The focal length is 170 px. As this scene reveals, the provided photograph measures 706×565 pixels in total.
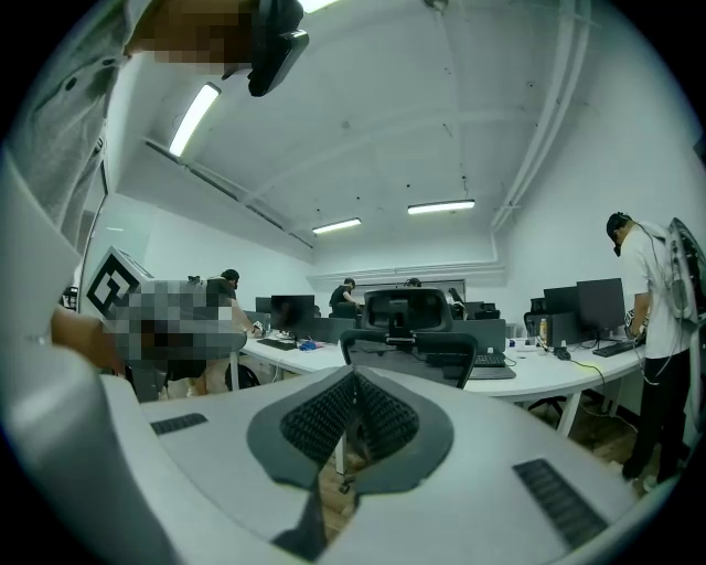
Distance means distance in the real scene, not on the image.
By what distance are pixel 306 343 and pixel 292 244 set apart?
4071 millimetres

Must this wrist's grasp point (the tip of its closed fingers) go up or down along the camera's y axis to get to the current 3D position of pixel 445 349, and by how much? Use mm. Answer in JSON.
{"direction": "down", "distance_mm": 169}

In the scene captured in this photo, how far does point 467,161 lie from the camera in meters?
2.149

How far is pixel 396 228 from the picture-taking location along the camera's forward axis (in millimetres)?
4253

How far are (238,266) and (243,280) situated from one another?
336mm

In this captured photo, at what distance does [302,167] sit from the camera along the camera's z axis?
96.59 inches

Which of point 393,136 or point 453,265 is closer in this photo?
point 393,136

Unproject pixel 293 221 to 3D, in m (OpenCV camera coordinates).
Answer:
(-1.729, -1.762, 4.471)

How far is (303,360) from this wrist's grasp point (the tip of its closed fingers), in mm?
1074

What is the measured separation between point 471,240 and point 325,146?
3661 millimetres

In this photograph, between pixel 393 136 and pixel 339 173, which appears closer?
pixel 393 136

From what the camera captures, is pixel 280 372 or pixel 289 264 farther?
pixel 289 264

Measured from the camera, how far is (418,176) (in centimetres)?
270.2

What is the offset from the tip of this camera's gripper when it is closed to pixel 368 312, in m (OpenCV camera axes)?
(0.066, 0.068, 0.545)

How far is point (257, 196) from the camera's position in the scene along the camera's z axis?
313.8 centimetres

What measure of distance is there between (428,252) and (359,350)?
12.664 ft

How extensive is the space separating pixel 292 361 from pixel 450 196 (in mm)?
4083

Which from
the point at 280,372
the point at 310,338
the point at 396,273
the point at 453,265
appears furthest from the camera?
the point at 396,273

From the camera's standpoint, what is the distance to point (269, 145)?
80.58 inches

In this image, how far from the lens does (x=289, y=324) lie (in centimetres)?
156.8

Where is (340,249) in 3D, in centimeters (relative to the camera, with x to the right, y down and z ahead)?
(-42.0, -98.9, 497.5)

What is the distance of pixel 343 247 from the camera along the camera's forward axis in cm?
493.6

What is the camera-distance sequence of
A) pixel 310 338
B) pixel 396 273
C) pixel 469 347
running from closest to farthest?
pixel 469 347 → pixel 310 338 → pixel 396 273

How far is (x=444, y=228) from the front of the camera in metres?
3.721

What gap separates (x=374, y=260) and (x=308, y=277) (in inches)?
84.61

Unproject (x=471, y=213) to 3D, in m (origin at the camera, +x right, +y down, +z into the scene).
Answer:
(2.872, -1.689, 3.408)

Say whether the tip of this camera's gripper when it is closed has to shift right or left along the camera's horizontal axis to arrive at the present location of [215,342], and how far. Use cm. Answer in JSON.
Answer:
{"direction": "left", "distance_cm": 13.6}
